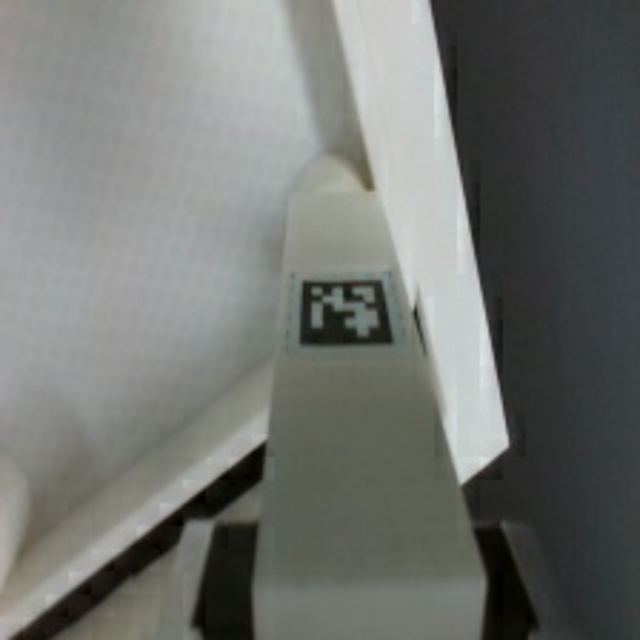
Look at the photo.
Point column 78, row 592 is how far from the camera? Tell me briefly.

That's 21.6 cm.

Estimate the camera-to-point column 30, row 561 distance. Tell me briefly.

Depth: 19.7 cm.

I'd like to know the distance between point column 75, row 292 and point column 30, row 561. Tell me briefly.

I get 7.2 cm.

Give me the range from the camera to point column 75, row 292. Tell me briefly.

I'd estimate 18.5 cm.

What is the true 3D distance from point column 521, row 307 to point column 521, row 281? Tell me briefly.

roughly 0.7 cm

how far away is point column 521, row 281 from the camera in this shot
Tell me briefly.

19.8 cm.

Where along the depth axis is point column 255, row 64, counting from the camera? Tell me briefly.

That's 17.0 cm.

